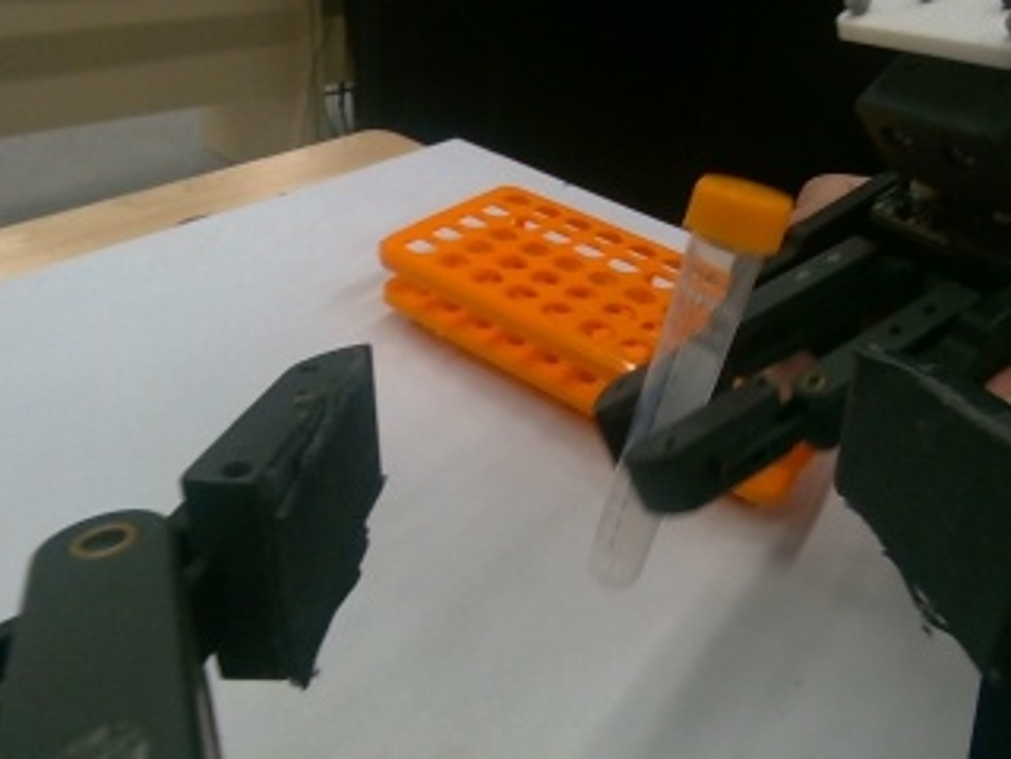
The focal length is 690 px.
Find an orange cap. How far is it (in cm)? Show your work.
Pixel: (737, 213)
Edges: (690, 201), (784, 228)
Size in pixels = √((784 − 690)² + (228 − 201)²) = 98 px
Real size ≈ 2.0 cm
Depth = focal length × real size ÷ size in pixels = 690 × 2.0 ÷ 98 = 14.1 cm
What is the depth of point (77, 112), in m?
1.393
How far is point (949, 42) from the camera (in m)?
0.150
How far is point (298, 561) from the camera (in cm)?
7.5
